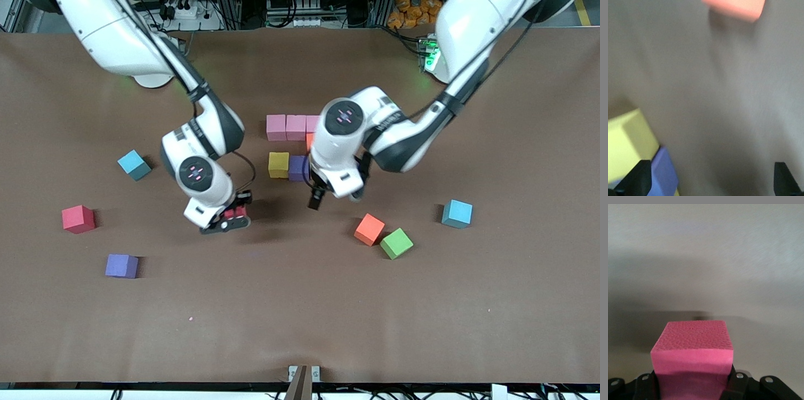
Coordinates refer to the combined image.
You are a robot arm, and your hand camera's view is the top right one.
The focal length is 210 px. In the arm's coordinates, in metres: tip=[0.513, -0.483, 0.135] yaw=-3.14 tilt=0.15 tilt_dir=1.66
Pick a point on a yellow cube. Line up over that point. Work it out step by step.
Yellow cube: pixel (619, 142)
Going straight down, the gripper lands at: (717, 114)
Offset right in the picture: about -0.117 m
Offset up in the picture: about -0.015 m
Picture right, in the arm's axes = (cos(yaw), sin(yaw)) = (cos(-3.14), sin(-3.14)) = (-1.000, -0.002)
Picture up, in the arm's axes = (-sin(yaw), cos(yaw)) = (0.002, -1.000)
Move = offset right * picture right + offset up * picture up = -0.117 * (-1.000, -0.002) + (-0.015) * (0.002, -1.000) = (0.117, 0.015) m
New position = tip + move = (0.513, -0.483) + (0.117, 0.015) = (0.630, -0.468) m
Distance to move = sqrt(0.117^2 + 0.015^2) = 0.118 m
Already lined up (within 0.02 m)? 0.118 >= 0.02, so no
